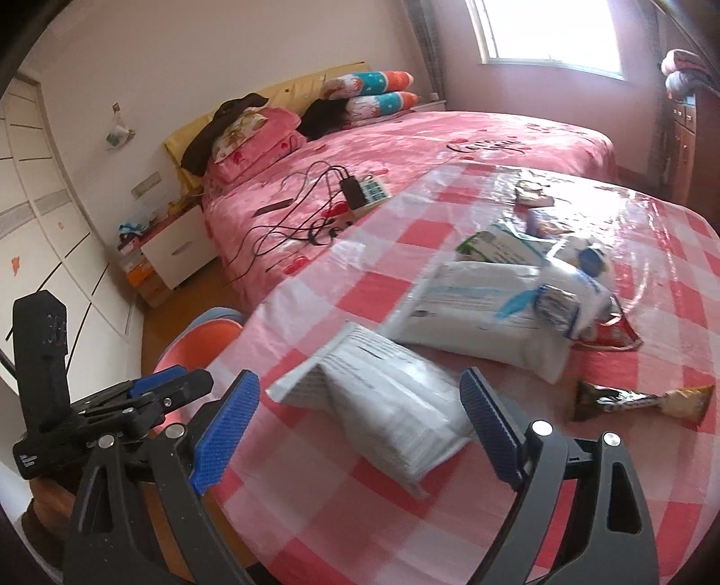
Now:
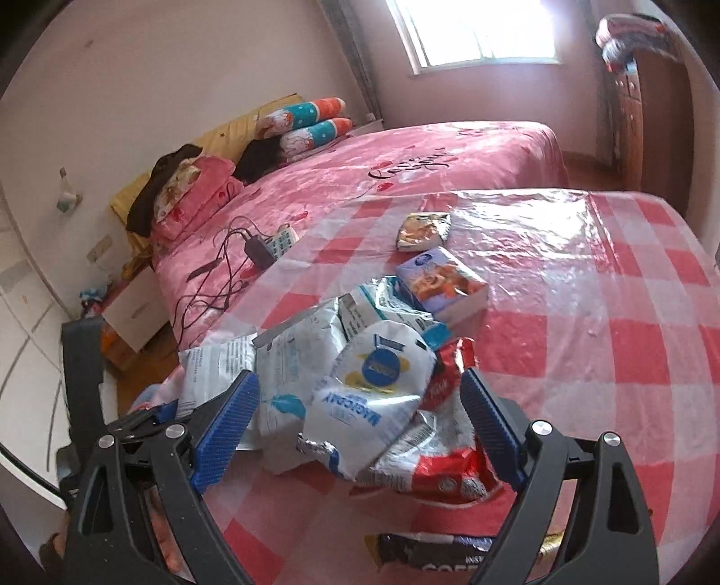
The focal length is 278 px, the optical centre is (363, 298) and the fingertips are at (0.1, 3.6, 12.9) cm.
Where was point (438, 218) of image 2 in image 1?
[544, 186]
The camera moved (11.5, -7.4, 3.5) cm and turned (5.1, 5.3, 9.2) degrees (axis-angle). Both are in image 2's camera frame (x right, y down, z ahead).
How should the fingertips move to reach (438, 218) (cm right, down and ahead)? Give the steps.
In image 1: (544, 186)
Lens distortion: too large to triangulate
Depth by eye ≈ 31.0 cm
Right of the camera ≈ 8.8 cm
Down from the camera ≈ -9.4 cm
Offset = (right, down, depth) - fingertips = (8.8, -9.4, 31.0) - (0.1, 3.6, 12.9) = (8.7, -13.0, 18.1) cm
Between the fingers? no
